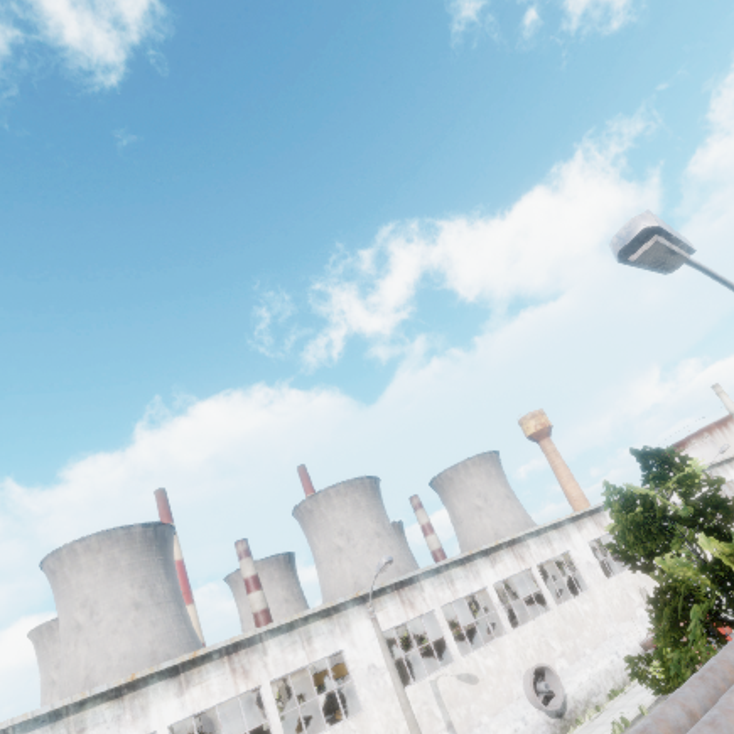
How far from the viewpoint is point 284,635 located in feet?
76.0

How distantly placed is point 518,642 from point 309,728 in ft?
56.4

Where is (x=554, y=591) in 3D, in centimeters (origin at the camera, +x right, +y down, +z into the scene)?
(1878, 2279, 5240)

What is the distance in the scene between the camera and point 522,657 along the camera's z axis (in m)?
28.2

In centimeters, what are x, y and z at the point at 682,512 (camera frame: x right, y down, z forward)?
(788, 371, 1309)

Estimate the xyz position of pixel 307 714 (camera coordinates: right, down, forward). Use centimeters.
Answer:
(-383, 2316, 3462)

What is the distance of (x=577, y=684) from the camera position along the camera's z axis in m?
28.9

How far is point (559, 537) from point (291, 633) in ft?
65.0

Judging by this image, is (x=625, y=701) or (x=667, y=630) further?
(x=625, y=701)

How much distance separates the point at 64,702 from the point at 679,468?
812 inches

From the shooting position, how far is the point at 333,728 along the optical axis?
2191cm

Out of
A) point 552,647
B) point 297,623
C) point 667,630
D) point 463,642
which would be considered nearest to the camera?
point 667,630

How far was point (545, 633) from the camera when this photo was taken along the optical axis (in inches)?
1175

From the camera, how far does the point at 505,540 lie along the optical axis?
105 feet

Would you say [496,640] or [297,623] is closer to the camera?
[297,623]

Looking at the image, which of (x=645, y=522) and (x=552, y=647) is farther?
(x=552, y=647)

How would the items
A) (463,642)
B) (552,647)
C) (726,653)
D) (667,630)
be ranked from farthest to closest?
(463,642), (552,647), (667,630), (726,653)

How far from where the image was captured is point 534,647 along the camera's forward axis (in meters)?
28.9

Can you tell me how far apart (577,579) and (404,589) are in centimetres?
4053

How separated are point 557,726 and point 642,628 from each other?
1064 centimetres

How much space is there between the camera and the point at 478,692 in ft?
84.7

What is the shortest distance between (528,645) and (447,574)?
19.6 ft

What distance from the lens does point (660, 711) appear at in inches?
293
